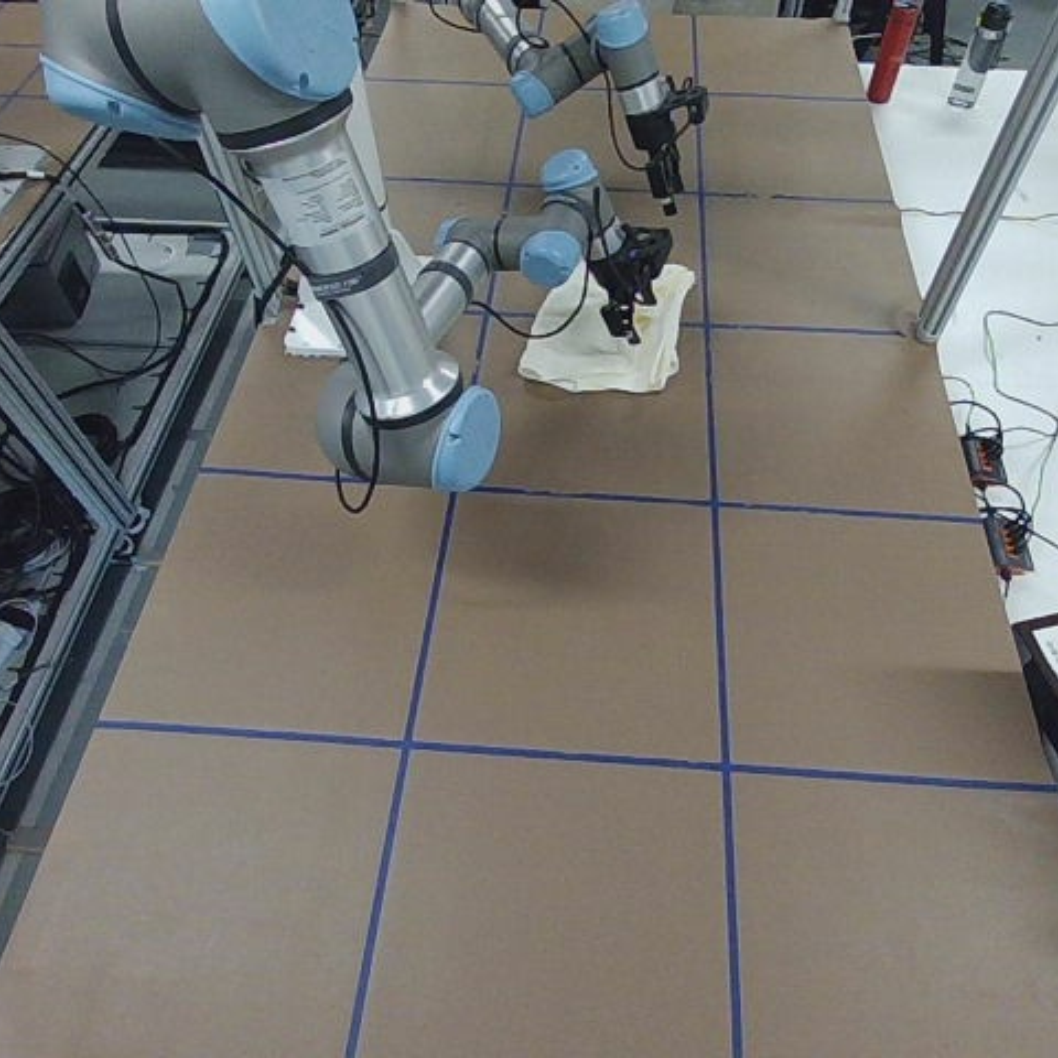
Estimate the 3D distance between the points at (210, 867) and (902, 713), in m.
0.866
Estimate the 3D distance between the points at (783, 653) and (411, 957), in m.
0.588
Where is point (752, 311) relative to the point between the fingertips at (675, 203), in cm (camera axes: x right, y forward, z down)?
15.0, 5.7, 17.7
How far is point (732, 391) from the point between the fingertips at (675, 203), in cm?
35.9
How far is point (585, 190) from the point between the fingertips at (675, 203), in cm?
36.1
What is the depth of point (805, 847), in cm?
95.3
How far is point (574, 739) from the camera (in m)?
1.028
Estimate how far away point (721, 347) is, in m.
1.439
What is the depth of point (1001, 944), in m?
0.894
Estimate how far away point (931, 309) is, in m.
1.382
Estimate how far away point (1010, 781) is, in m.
0.993
